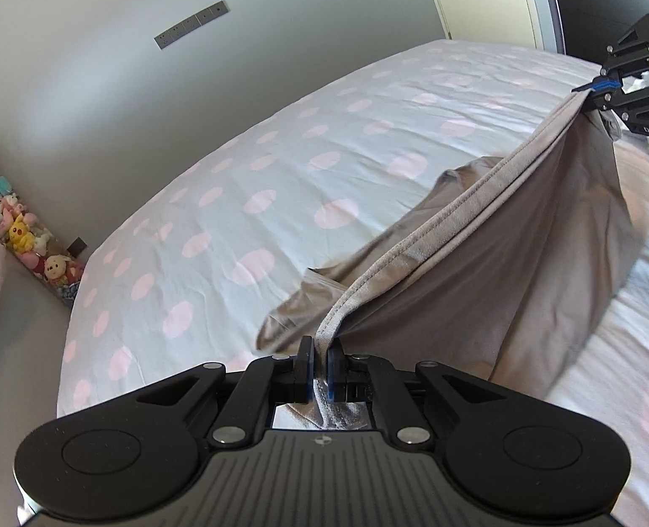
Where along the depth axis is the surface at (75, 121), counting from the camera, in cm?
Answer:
118.4 cm
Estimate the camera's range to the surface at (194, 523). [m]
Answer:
0.034 m
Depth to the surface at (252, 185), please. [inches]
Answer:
25.7 in
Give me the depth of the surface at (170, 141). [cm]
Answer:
152.3 cm
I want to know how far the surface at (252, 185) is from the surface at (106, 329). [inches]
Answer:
17.5 in
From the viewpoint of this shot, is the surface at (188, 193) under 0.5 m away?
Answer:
No
